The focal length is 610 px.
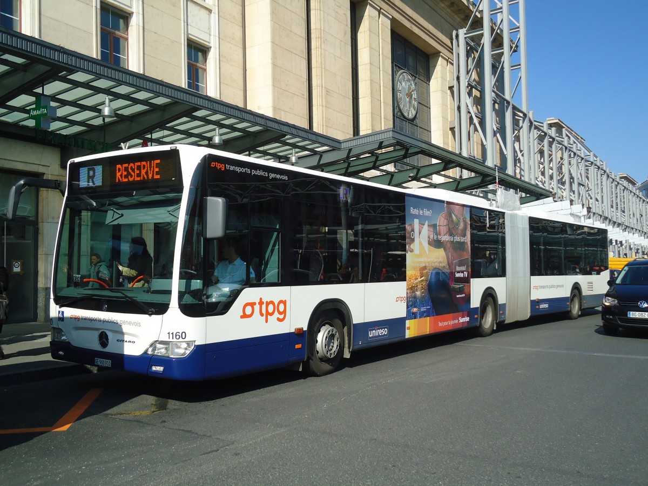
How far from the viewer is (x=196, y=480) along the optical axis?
4.41 m

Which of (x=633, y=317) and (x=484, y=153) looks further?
(x=484, y=153)

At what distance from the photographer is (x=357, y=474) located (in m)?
4.56

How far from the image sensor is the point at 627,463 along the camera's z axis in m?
4.88

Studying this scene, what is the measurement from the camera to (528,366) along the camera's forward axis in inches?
369

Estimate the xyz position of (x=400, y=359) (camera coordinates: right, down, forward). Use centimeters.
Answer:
(130, 196, 1035)

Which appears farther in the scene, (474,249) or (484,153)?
(484,153)

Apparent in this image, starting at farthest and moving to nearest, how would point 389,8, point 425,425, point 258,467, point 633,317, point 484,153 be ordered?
point 484,153, point 389,8, point 633,317, point 425,425, point 258,467

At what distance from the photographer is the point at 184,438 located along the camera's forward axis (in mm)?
5535

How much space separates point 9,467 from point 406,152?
551 inches

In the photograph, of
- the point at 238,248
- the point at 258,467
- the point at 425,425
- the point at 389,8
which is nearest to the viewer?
the point at 258,467

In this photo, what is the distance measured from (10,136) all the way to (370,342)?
30.1 feet

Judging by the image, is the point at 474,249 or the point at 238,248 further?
the point at 474,249

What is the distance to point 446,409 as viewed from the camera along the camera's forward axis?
6605mm

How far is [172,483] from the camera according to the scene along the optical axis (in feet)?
14.3

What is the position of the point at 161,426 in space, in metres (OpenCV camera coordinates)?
(-1.58, 1.79, 5.96)

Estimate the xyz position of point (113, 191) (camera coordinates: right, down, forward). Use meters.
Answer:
(-2.54, -0.61, 7.40)

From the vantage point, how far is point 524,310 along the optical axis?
15234mm

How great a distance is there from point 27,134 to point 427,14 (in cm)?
2616

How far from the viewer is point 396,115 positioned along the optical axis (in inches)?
1230

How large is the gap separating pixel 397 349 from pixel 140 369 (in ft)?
19.8

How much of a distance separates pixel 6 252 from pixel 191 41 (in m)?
8.71

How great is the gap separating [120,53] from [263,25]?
637 cm
